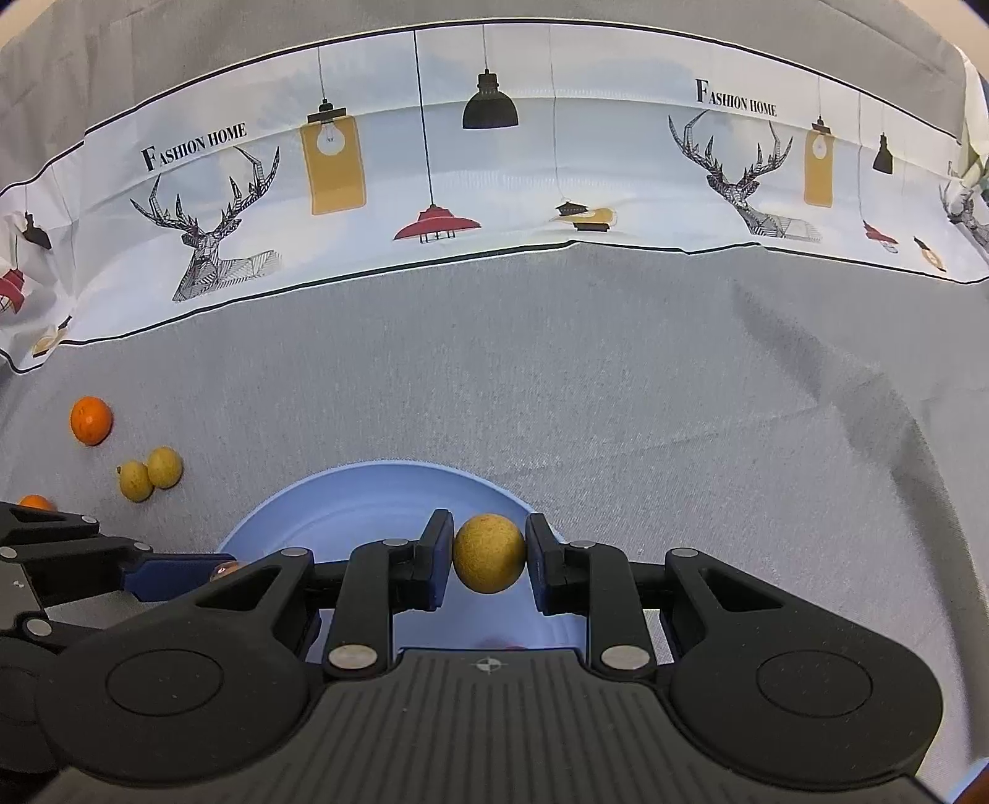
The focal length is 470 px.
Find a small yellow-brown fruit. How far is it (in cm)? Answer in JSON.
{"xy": [489, 561], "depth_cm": 13.0}
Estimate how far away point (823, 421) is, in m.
0.271
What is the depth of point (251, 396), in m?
0.298
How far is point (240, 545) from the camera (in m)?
0.208
